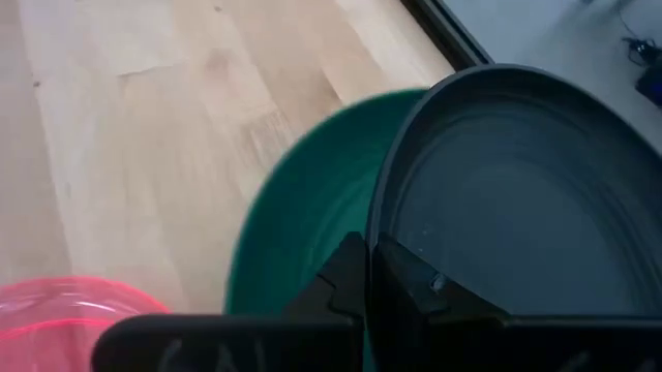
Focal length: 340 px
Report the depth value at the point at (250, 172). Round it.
The camera is 21 centimetres from the point at (250, 172).
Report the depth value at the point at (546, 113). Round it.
The camera is 17 centimetres from the point at (546, 113).
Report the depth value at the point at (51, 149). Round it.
The camera is 20 centimetres from the point at (51, 149).
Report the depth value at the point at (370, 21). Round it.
The camera is 30 centimetres from the point at (370, 21).
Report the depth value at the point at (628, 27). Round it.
The camera is 203 centimetres from the point at (628, 27).
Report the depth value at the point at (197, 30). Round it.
The camera is 26 centimetres from the point at (197, 30).
